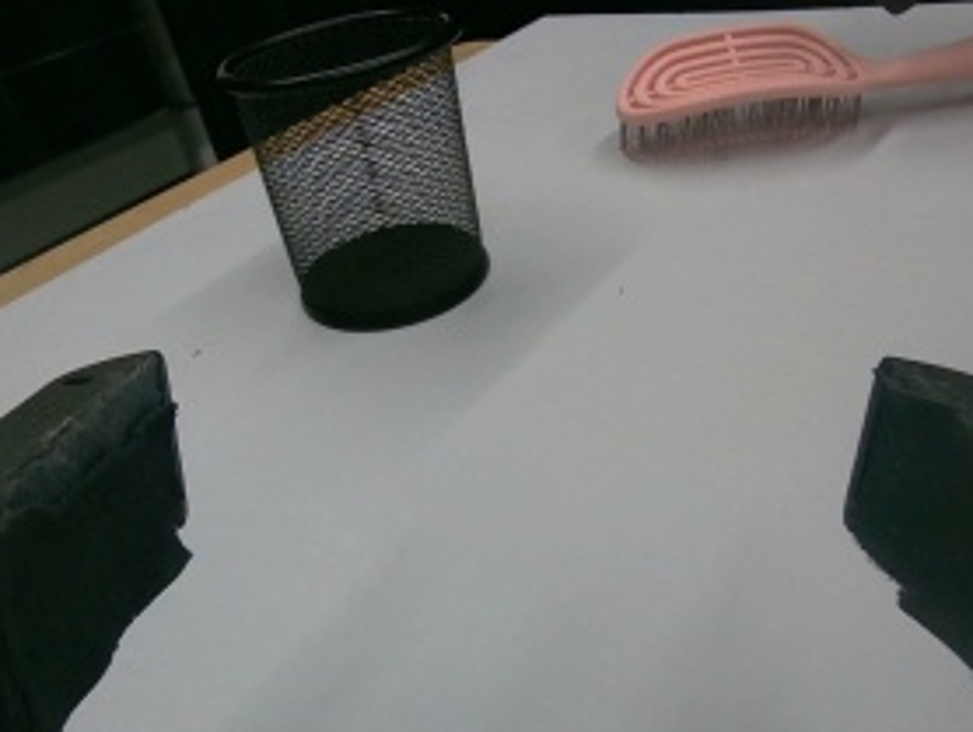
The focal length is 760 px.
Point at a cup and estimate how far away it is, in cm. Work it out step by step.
Location: (365, 166)
Endpoints: (270, 199), (462, 145)
Apparent size = √((462 - 270)² + (199 - 145)²) = 199 px
Physical size ≈ 7.4 cm
Distance from the camera = focal length · physical size / apparent size = 760 · 7.4 / 199 = 28.3 cm
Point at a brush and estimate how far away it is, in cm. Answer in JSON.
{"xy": [743, 78], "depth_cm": 38.2}
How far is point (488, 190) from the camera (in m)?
0.40
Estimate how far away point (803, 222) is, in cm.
31.7
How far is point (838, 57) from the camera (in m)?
0.39
